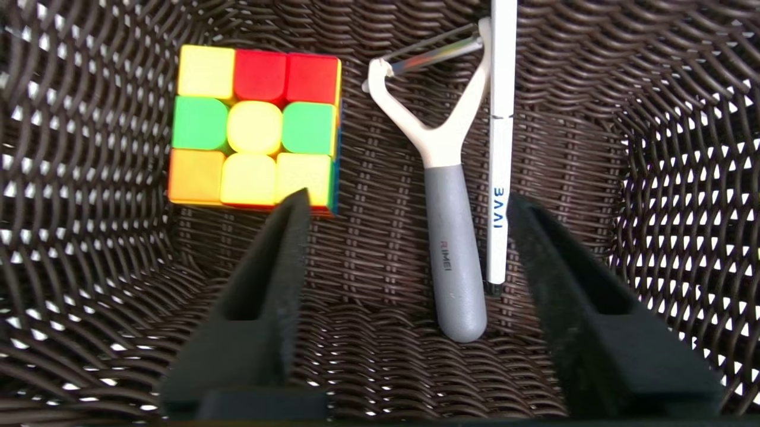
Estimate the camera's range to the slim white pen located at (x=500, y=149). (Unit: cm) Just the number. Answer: 16.6
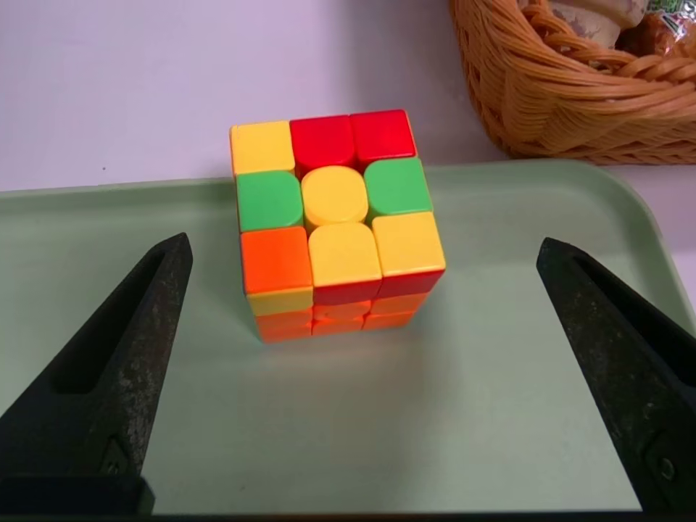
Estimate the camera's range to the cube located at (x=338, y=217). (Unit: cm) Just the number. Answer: 13.3
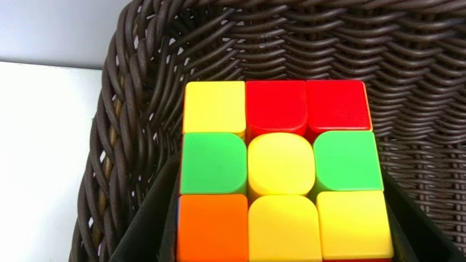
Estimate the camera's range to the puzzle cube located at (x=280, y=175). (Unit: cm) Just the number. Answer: 9.8
